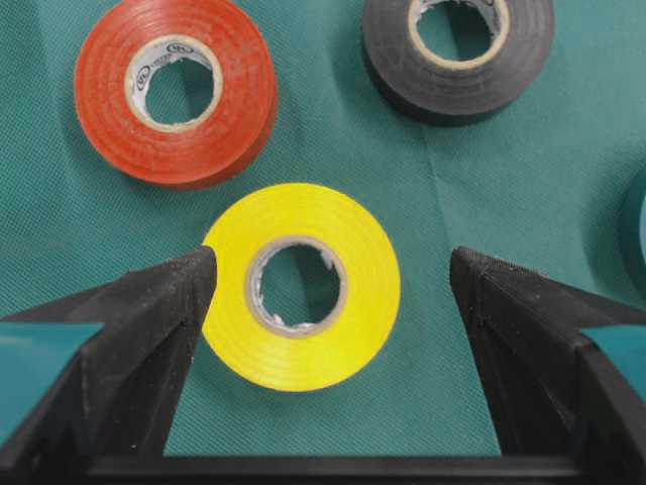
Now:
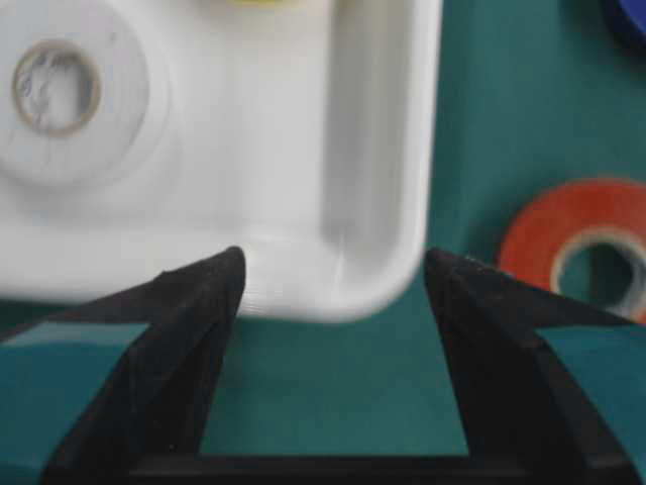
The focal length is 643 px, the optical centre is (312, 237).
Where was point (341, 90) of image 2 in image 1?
out of view
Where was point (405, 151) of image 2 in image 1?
out of view
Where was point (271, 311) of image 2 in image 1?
out of view
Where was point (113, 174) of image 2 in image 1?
out of view
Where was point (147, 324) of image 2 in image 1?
on the gripper
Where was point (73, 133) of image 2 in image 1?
out of view
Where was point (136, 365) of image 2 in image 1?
on the gripper
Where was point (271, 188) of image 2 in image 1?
out of view
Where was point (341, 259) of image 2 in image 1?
out of view
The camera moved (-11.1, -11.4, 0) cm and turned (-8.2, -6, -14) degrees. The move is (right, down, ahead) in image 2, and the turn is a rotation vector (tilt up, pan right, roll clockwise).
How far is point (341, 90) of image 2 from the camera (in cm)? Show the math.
Match in image 1: out of view, so can't triangulate
Depth ≈ 25.0 cm
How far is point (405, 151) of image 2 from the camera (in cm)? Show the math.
Match in image 1: out of view, so can't triangulate
Depth ≈ 21.0 cm
